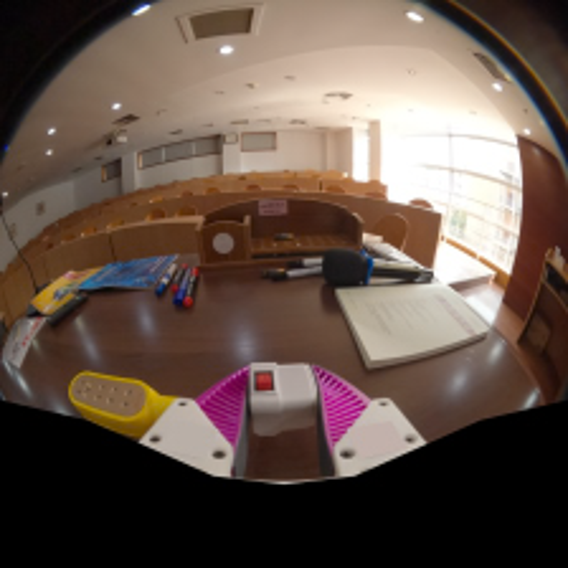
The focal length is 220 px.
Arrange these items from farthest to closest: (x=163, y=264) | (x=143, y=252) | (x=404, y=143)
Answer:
1. (x=404, y=143)
2. (x=143, y=252)
3. (x=163, y=264)

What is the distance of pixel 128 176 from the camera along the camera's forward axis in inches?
207.16

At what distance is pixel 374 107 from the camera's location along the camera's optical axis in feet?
9.611

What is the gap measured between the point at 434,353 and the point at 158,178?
7871mm

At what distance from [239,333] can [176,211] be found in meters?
3.522

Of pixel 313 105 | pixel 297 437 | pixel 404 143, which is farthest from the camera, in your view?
pixel 404 143

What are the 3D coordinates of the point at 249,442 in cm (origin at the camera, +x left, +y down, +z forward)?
(3.2, 14.8, 16.4)

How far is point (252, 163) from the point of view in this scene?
613.0 centimetres

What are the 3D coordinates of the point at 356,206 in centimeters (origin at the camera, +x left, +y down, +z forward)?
(-84.3, -89.7, 240.6)

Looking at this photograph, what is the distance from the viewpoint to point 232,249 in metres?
0.503

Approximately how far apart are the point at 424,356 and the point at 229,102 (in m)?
4.248

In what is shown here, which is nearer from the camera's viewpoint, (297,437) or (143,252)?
(297,437)

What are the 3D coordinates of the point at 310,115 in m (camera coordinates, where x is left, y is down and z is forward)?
(-0.610, -3.898, 4.030)

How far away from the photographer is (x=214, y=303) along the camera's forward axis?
38.5 cm

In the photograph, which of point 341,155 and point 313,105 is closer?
point 313,105

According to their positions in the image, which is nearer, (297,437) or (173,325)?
(297,437)

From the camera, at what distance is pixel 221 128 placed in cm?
469.4

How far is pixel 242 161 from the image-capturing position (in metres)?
6.062

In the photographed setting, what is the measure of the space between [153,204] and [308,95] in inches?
125.89

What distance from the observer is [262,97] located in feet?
8.899

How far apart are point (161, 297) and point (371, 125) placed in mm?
6226

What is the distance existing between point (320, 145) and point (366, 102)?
3590 millimetres

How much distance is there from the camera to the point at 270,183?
3.667m
